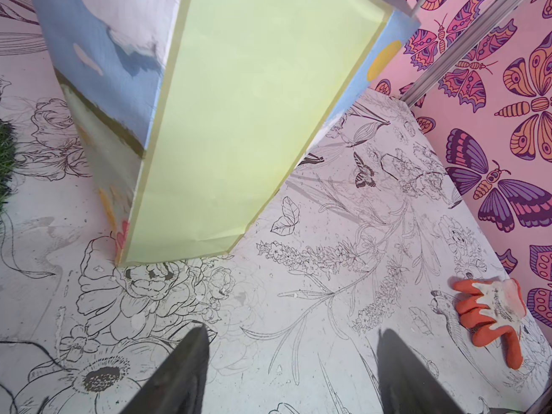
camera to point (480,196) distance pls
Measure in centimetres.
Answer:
approx. 73.8 cm
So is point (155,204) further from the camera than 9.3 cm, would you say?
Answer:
yes
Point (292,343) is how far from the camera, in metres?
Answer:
approx. 0.319 m
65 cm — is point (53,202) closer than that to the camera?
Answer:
yes
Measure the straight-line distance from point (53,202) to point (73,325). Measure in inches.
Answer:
approx. 4.2 in
